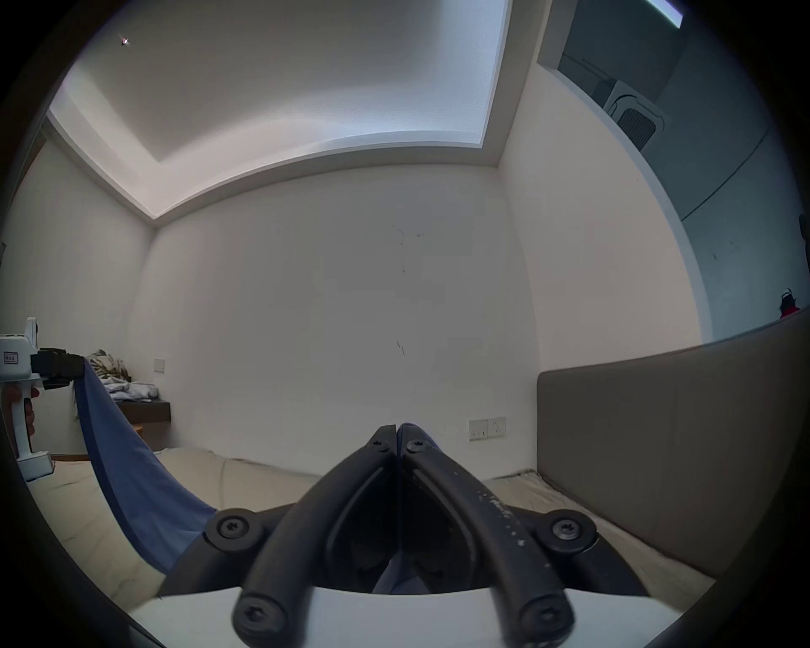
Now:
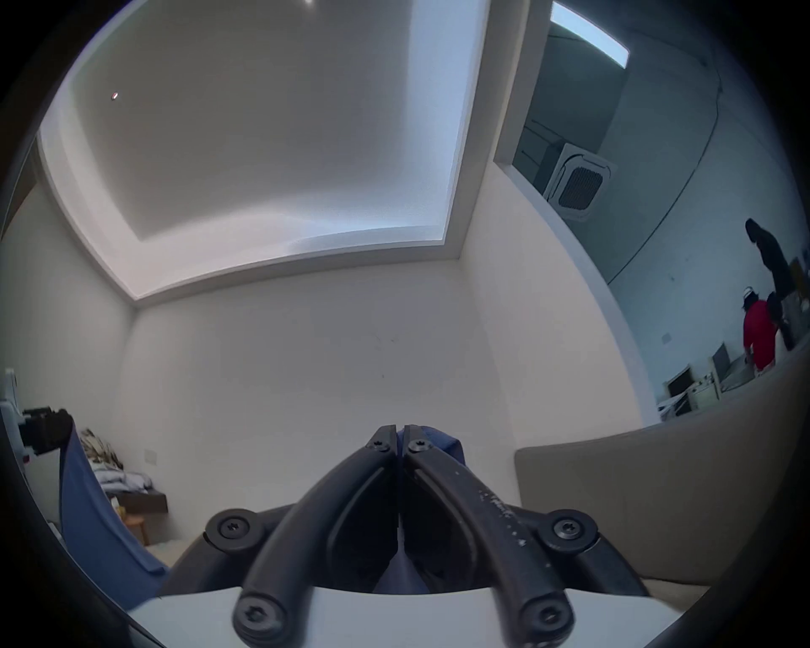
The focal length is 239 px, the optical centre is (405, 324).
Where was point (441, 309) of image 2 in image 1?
[472, 211]
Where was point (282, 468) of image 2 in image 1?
[283, 368]
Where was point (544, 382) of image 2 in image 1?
[583, 290]
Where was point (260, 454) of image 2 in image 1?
[263, 353]
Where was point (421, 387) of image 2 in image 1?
[443, 288]
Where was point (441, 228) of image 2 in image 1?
[479, 132]
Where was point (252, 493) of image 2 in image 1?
[251, 398]
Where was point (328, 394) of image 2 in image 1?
[340, 288]
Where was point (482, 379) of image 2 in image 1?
[512, 288]
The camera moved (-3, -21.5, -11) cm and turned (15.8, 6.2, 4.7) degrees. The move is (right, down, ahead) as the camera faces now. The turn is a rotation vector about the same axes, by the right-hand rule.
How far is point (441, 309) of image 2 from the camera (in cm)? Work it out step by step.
Match in image 1: (472, 211)
Lens distortion: too large to triangulate
Estimated depth ≈ 155.4 cm
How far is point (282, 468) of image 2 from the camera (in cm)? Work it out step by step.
Match in image 1: (283, 368)
Lens distortion: too large to triangulate
Estimated depth ≈ 103.5 cm
